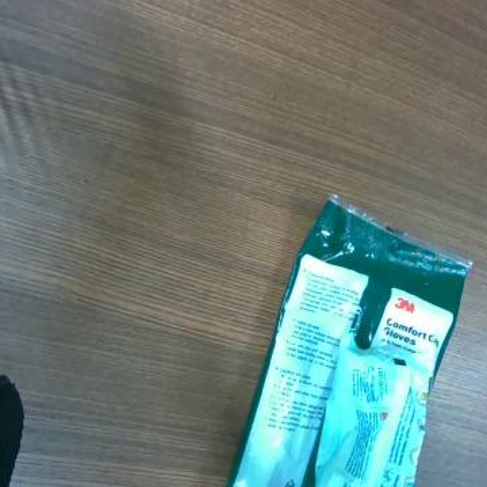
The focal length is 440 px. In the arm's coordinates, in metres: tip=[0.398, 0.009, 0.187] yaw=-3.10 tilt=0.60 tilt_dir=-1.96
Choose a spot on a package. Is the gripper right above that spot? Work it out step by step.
Package: pixel (375, 284)
Spot straight below the gripper: (185, 319)
Error right in the picture ≈ 0.132 m
Error up in the picture ≈ 0.024 m
Picture right, in the arm's axes = (cos(yaw), sin(yaw)) = (cos(-3.10), sin(-3.10)) = (-0.999, -0.042)
Picture up, in the arm's axes = (-sin(yaw), cos(yaw)) = (0.042, -0.999)
Move = error right * picture right + error up * picture up = 0.132 * (-0.999, -0.042) + 0.024 * (0.042, -0.999) = (-0.131, -0.030) m
New position = tip + move = (0.398, 0.009) + (-0.131, -0.030) = (0.267, -0.021) m
Length of the move = sqrt((-0.131)^2 + (-0.030)^2) = 0.134 m
Lined up (within 0.02 m)? 0.134 >= 0.02, so no
